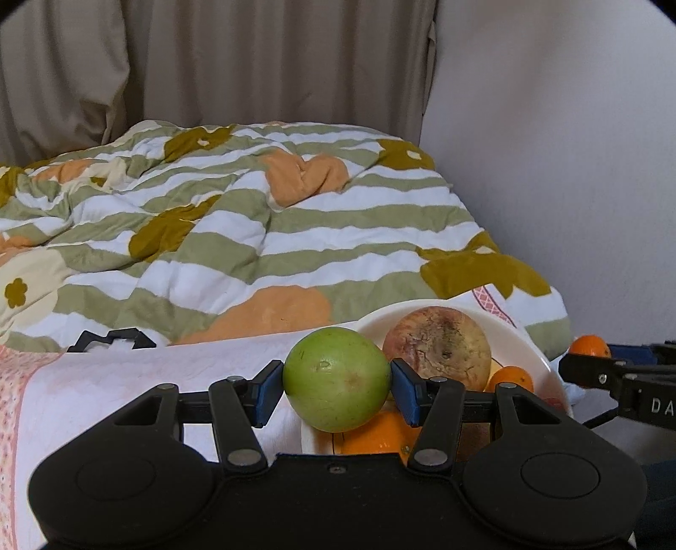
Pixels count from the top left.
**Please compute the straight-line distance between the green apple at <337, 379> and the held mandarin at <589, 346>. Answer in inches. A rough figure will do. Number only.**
6

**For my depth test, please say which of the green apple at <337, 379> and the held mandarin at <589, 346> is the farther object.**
held mandarin

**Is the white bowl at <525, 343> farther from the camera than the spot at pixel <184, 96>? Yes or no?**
No.

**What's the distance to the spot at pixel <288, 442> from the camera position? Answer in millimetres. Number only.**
184

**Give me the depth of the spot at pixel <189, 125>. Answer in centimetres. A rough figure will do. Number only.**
107

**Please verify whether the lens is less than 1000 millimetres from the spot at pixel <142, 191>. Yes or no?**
Yes.

